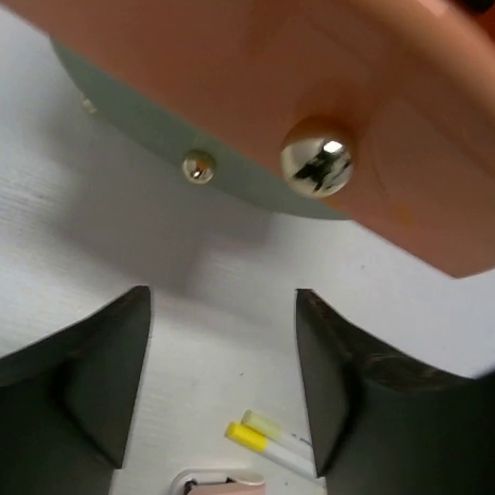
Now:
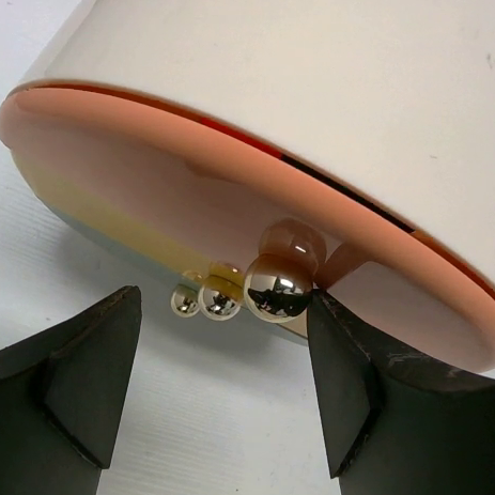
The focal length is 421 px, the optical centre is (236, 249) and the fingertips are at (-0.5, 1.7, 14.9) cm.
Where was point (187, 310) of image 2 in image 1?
[199, 176]
